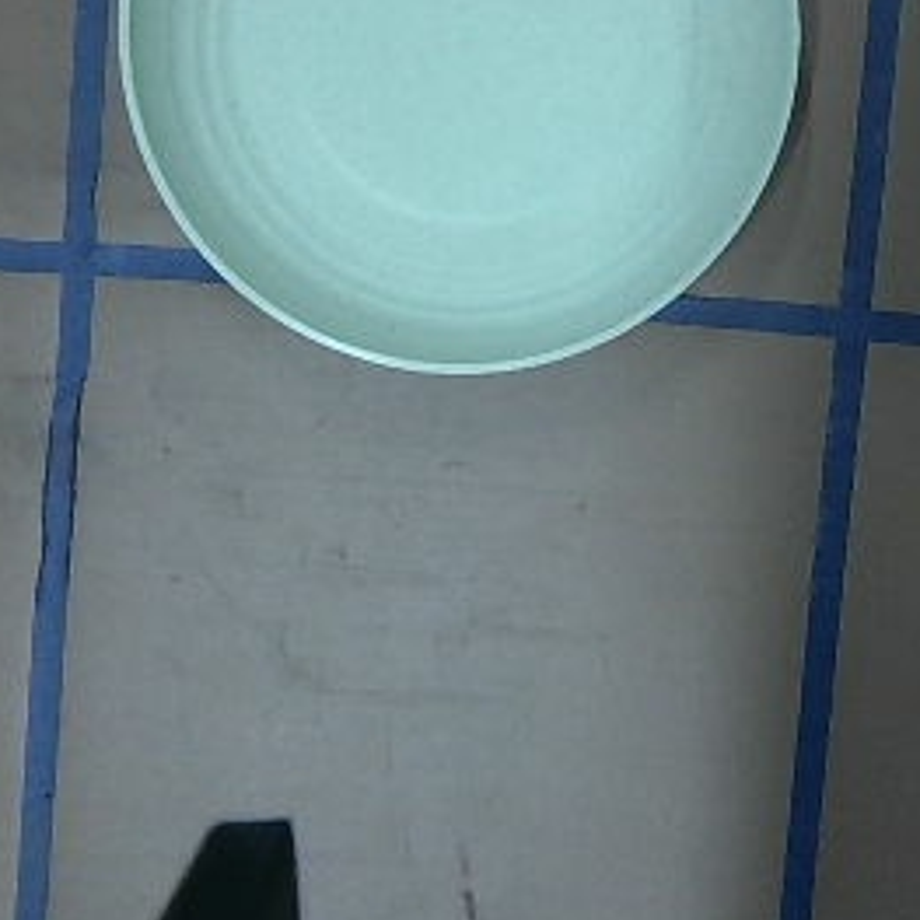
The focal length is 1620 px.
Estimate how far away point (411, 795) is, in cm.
51.3
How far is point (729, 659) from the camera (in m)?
0.510
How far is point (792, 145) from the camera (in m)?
0.501
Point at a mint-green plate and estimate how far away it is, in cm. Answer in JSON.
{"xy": [463, 29], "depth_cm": 49.7}
